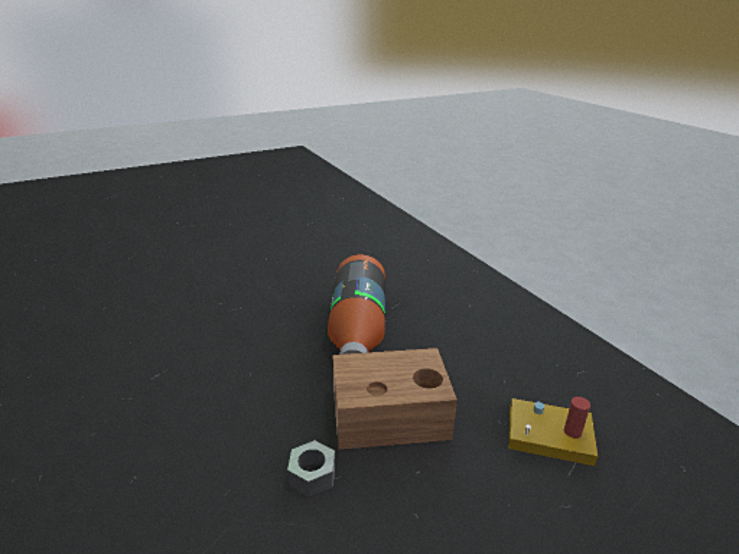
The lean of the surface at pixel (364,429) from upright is 0 deg.
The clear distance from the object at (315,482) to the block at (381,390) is 0.018 m.
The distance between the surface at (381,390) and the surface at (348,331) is 0.095 m.
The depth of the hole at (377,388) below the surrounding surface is 0.007 m.
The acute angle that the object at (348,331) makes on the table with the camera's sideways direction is 88 deg.
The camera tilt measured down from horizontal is 30 deg.
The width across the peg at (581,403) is 0.017 m.
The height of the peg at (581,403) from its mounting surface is 0.037 m.
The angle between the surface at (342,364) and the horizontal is 0 deg.
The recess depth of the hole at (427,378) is 0.023 m.
